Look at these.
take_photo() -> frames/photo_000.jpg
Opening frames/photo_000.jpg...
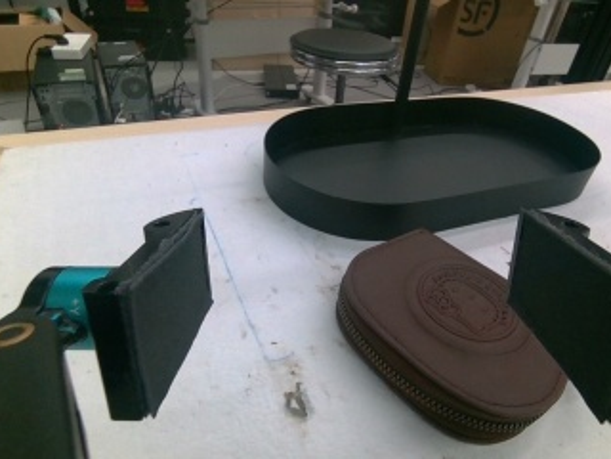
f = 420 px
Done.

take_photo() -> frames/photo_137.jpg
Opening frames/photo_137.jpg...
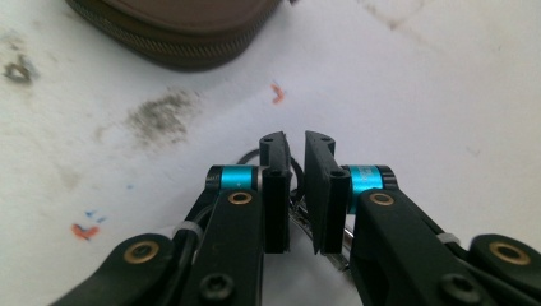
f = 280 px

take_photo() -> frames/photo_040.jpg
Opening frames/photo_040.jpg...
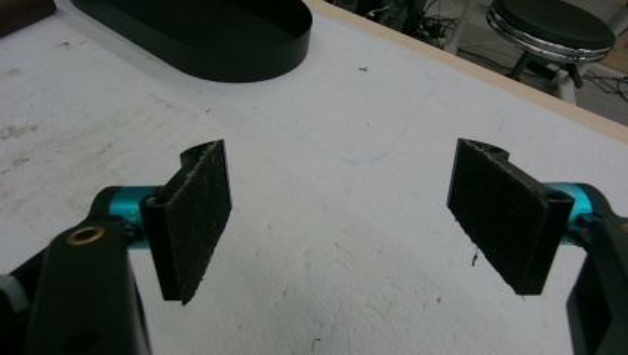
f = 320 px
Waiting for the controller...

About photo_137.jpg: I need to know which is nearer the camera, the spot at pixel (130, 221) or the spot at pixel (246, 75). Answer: spot at pixel (130, 221)
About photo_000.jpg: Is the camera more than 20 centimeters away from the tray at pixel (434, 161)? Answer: Yep
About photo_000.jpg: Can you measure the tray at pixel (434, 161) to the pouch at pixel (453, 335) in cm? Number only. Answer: 22.2
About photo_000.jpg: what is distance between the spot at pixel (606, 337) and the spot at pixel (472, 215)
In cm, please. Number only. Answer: 23.0
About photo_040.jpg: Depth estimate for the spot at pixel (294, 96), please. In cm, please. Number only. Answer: 28.2
